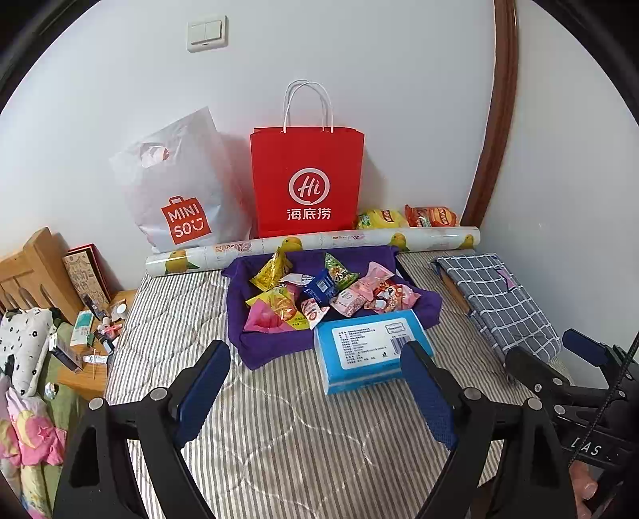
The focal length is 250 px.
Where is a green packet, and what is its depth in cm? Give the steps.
Pixel: (342, 276)
Endpoints: (325, 265), (351, 284)
Size in pixels = sqrt((351 - 325)^2 + (284 - 265)^2) = 32 px
Actual size: about 5.9 cm
Distance from the camera = focal length * actual size / size in pixels = 250 * 5.9 / 32 = 46.1 cm
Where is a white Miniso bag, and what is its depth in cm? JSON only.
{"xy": [178, 186], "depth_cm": 38.3}
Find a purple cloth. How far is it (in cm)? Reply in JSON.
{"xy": [258, 348], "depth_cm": 33.6}
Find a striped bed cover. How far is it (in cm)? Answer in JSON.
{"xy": [282, 449], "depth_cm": 24.6}
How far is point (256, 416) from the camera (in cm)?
27.9
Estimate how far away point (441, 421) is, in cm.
6.6
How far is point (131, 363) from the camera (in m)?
0.310
